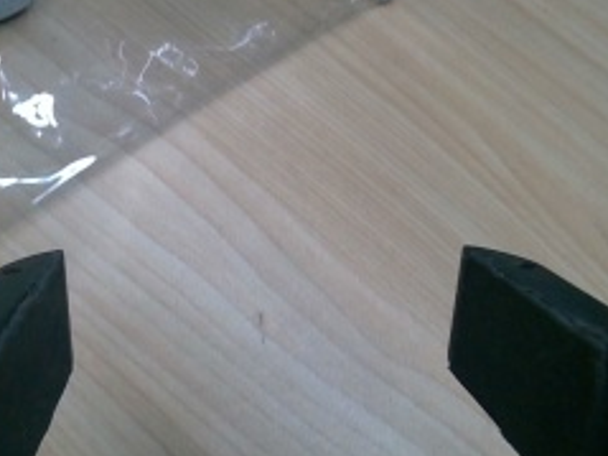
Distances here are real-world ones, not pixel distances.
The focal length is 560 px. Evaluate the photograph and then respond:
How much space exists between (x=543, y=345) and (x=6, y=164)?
0.509ft

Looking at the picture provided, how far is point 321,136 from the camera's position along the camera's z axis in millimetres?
216

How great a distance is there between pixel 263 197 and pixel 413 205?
0.06m

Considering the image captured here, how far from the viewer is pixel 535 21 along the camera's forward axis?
0.31 metres

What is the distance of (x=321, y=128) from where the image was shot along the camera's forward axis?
0.22 metres

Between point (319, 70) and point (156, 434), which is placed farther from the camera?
point (319, 70)

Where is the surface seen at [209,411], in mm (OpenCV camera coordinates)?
(-27, 52, 153)

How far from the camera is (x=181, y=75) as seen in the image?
0.21 metres

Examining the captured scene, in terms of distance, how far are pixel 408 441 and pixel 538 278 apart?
3.92 inches

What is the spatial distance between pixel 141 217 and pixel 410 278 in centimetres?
9.5

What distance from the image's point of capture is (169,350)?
0.16 meters

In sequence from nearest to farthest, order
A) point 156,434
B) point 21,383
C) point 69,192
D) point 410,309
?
point 21,383 → point 156,434 → point 69,192 → point 410,309

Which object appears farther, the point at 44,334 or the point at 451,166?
the point at 451,166

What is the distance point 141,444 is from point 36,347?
0.255 feet

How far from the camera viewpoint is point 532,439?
0.271 feet

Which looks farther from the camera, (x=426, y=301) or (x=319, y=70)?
(x=319, y=70)

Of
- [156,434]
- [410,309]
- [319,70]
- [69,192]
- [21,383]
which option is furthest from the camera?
[319,70]

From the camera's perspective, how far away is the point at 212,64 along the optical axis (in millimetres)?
214

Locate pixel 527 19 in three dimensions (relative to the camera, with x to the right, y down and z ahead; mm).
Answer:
(112, -107, 306)

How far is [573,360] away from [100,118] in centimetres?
16.0

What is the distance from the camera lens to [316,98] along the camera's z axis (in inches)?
8.88

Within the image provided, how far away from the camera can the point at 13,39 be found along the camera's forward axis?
18.6cm

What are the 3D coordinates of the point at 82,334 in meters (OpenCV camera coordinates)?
(-0.063, 0.030, 0.149)
